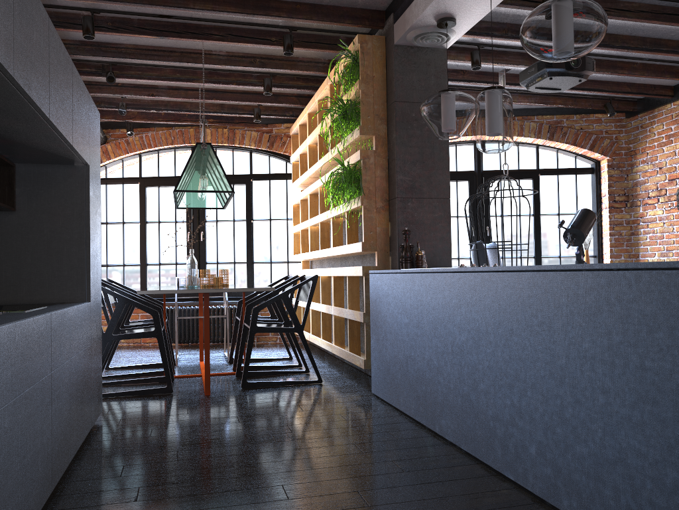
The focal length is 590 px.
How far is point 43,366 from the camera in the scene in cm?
205

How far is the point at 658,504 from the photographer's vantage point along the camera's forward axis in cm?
157

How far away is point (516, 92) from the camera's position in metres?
6.29

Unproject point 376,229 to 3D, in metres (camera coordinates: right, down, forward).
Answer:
(0.27, -0.21, 4.19)

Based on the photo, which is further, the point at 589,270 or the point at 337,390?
the point at 337,390

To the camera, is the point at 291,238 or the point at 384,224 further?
the point at 291,238

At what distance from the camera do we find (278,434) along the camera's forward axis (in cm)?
304

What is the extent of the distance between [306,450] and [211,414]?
3.21 feet

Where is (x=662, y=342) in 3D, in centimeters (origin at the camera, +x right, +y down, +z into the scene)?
(85, 22, 155)

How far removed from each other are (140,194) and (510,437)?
6043 millimetres

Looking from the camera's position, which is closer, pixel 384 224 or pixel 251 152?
pixel 384 224

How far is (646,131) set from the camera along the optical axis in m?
6.61

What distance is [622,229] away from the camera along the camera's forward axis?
6.87 metres

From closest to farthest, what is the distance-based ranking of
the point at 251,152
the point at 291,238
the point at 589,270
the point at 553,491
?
the point at 589,270
the point at 553,491
the point at 251,152
the point at 291,238

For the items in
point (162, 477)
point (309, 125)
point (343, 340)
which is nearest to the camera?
point (162, 477)

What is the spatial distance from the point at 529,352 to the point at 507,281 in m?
0.29

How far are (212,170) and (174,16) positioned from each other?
3.73ft

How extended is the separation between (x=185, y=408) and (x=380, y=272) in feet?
4.90

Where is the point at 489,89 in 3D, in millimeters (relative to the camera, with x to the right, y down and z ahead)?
(790, -890, 3093)

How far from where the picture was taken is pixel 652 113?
21.4 feet

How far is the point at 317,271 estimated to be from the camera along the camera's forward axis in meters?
5.55

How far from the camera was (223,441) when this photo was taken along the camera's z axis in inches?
115

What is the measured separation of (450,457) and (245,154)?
142 ft
